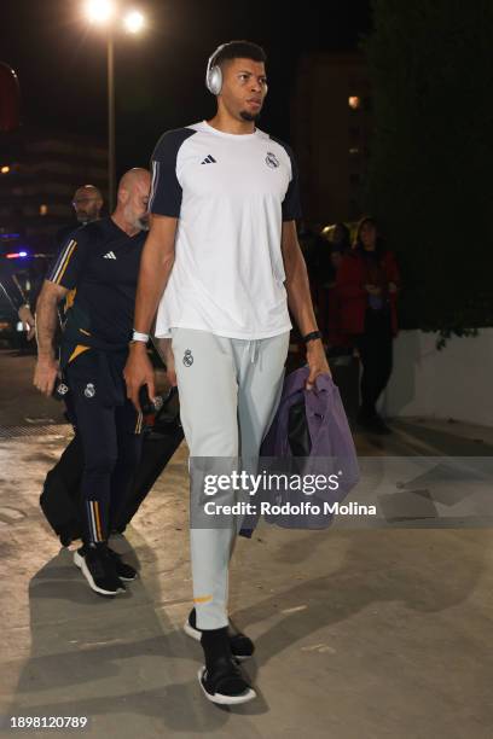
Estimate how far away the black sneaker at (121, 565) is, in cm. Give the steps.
Edges: (108, 550), (136, 578)
True size parallel to the image plane ≈ 18.2 cm
Apparent size = √((136 - 108)² + (578 - 550)²) = 40 px
Focal length ≈ 1010 px
Depth = focal length · true size / apparent size = 1010 · 18.2 / 40 = 459.6 cm
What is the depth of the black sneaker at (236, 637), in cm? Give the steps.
Edges: (186, 620), (253, 652)
True size parallel to the image plane ≈ 27.0 cm
Apparent size = √((253 - 186)² + (652 - 620)²) = 74 px
Depth = focal length · true size / apparent size = 1010 · 27.0 / 74 = 368.5 cm
